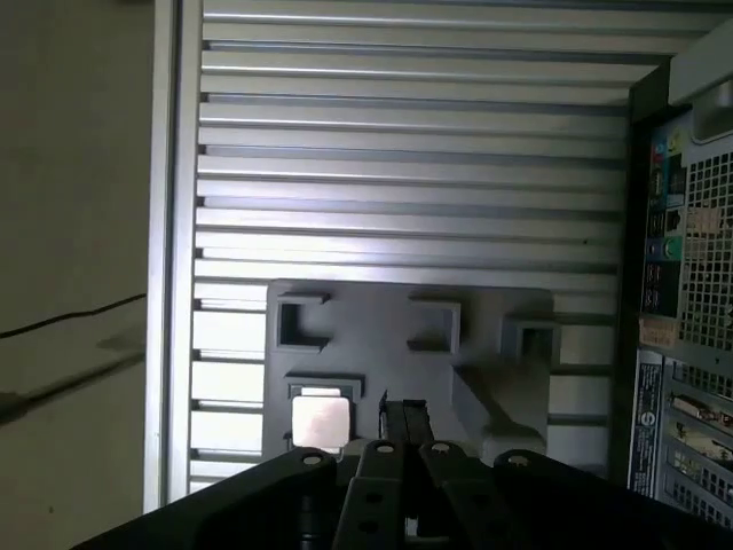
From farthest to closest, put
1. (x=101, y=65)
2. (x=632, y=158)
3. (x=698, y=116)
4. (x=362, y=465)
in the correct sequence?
(x=101, y=65), (x=632, y=158), (x=698, y=116), (x=362, y=465)

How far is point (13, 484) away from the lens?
1.21 meters

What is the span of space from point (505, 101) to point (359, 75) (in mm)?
113

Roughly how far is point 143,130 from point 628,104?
1.15 meters

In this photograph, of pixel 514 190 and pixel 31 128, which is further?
pixel 31 128

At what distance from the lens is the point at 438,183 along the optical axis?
1.131 ft

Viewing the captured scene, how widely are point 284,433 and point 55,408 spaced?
3.803 ft

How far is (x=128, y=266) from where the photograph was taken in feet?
3.83

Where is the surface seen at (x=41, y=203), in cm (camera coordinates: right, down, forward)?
(-84.8, -20.1, 116.5)

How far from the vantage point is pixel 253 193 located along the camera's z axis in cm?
34.7

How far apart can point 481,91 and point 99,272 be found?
114.7cm

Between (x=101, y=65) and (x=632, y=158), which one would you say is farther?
(x=101, y=65)

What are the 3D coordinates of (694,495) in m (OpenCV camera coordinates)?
(0.212, 0.140, 0.291)

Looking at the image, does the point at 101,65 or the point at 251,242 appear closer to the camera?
the point at 251,242

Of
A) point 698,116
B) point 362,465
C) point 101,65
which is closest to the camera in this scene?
point 362,465

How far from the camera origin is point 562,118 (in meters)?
0.34

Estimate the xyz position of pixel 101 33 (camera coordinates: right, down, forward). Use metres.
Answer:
(-0.682, -0.631, 1.146)

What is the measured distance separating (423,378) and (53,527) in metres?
1.38

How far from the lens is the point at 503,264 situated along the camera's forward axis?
345 mm

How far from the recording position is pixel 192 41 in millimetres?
344

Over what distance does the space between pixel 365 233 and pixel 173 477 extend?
0.809ft

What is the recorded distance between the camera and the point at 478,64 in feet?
1.11

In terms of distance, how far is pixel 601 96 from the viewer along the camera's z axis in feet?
1.11
